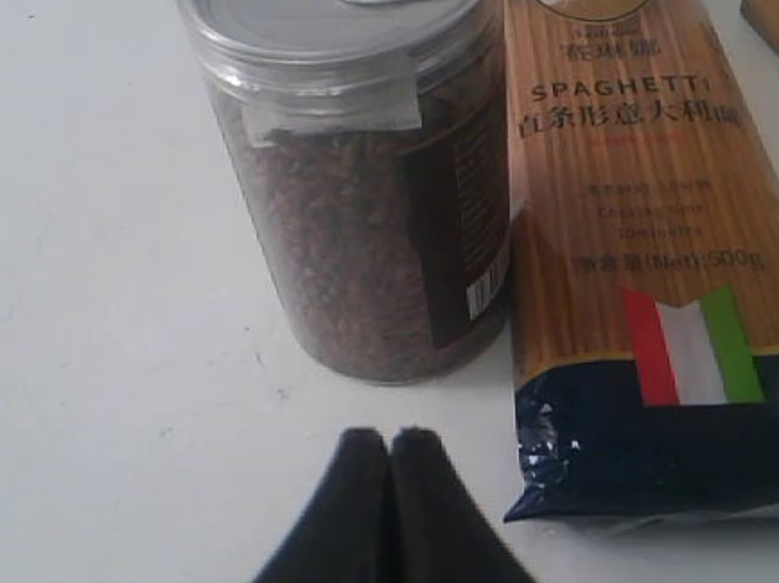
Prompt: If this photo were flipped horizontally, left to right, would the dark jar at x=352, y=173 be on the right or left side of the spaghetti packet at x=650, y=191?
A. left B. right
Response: B

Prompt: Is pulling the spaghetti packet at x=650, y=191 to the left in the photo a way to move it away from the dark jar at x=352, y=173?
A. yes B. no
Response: B

